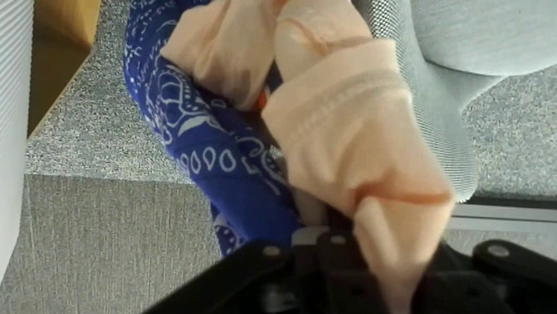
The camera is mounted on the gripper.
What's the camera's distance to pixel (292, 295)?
0.4 ft

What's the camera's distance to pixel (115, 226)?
4.6 ft

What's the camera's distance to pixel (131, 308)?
5.2 ft

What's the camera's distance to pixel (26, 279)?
4.8 ft

